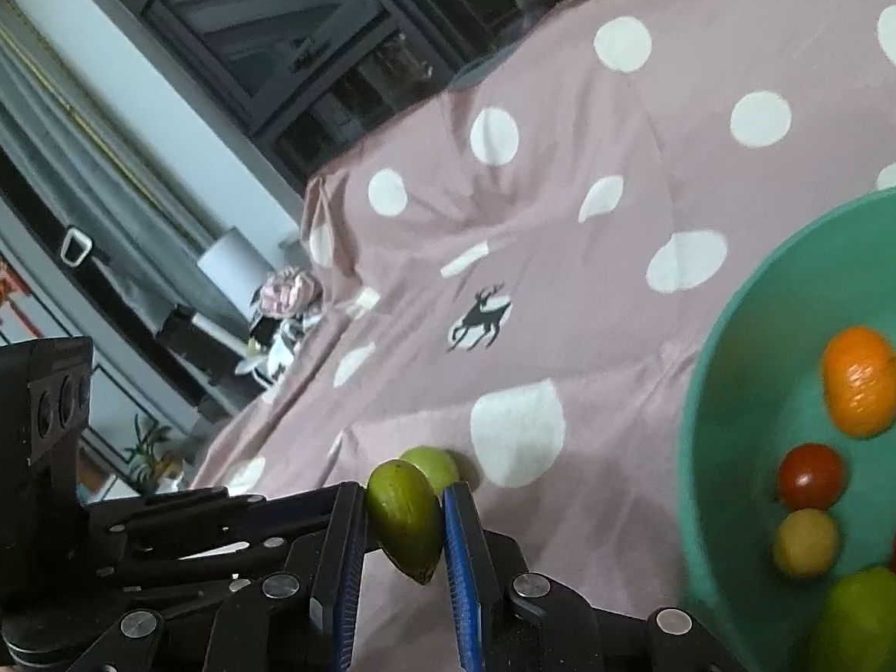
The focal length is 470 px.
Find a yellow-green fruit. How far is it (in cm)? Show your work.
Location: (407, 529)
Opposite edges: (396, 459), (414, 580)
Span in the image = sqrt((414 - 396)**2 + (580 - 459)**2) = 122 px
Real span ~ 3.1 cm
Depth = focal length * real span / span in the image = 470 * 3.1 / 122 = 11.9 cm
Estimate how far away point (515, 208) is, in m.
0.557
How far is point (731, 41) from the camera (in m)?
0.296
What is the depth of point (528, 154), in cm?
50.9
